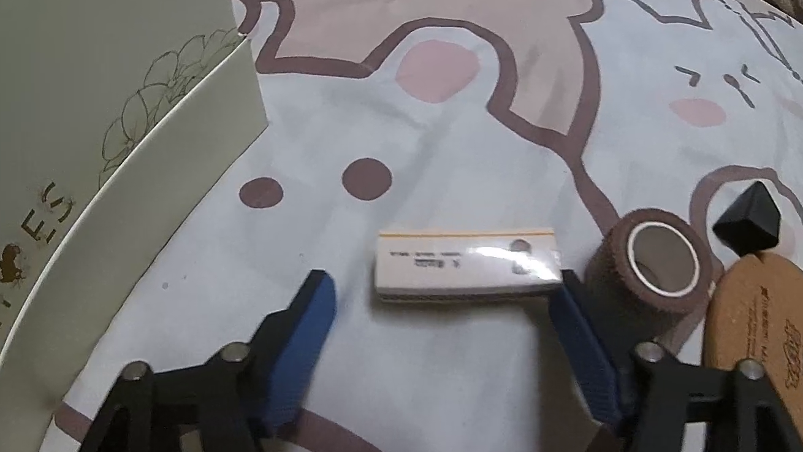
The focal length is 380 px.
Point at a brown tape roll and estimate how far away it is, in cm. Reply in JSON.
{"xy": [651, 264], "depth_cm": 10.6}
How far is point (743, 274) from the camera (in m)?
0.117
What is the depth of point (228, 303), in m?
0.109
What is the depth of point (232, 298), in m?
0.111
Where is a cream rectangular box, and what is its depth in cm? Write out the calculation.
Location: (417, 267)
Opposite edges: (375, 267), (559, 264)
Size in the image = sqrt((559 - 375)**2 + (267 - 264)**2) = 184 px
Real size ~ 5.7 cm
Depth = focal length * real size / size in the image = 380 * 5.7 / 184 = 11.8 cm
